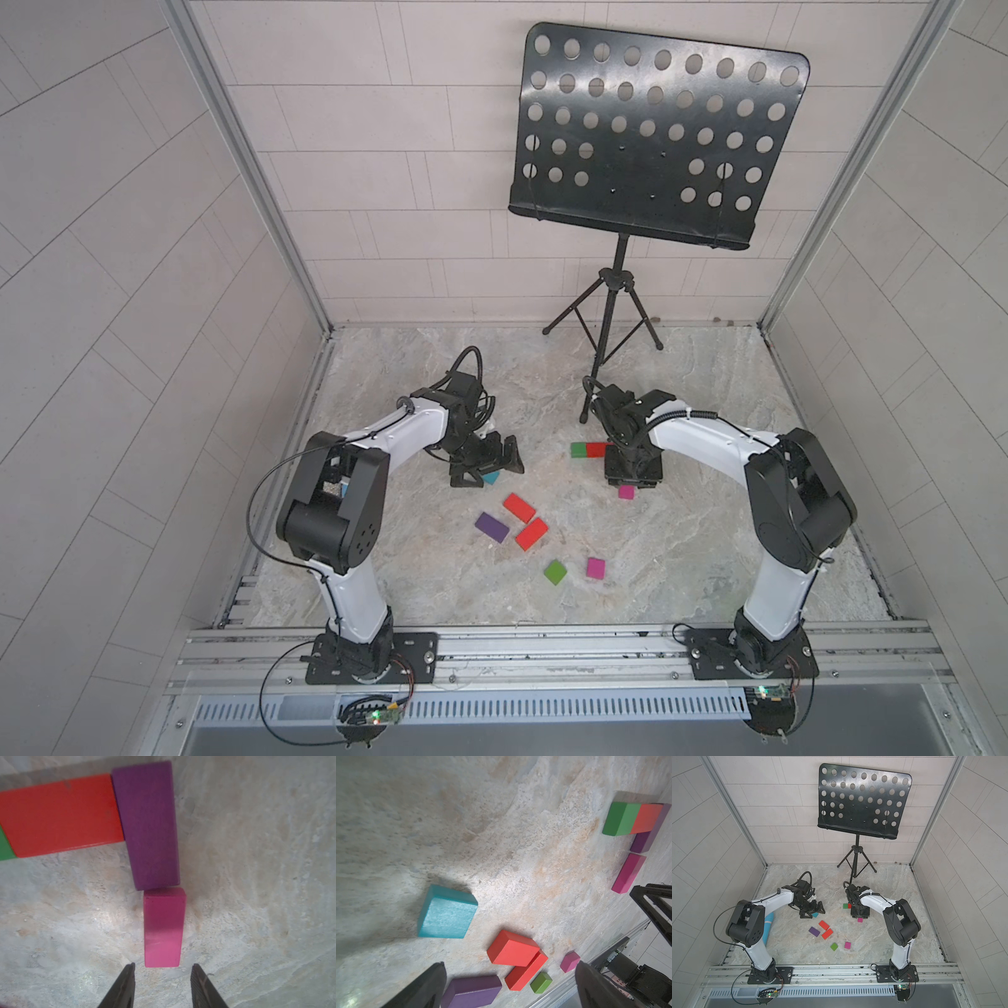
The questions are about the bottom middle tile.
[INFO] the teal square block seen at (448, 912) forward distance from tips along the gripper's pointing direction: 1 centimetre
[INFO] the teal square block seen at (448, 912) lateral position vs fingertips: left: 4 centimetres
